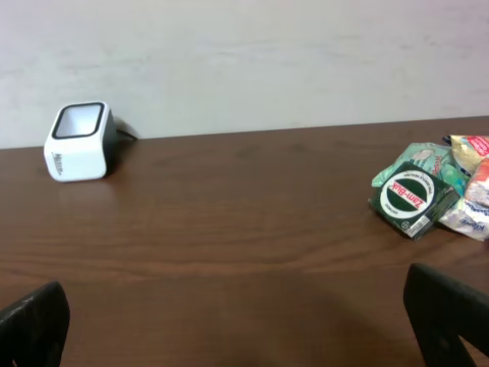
Operator: Lateral shift needed to align the end effector with the round green label @ (410, 196)? Answer in metres. Positive means right.
Robot: +0.188
Operator: Would the hand remain short of the round green label @ (410, 196) following a 0.41 m forward move along its axis?
Robot: No
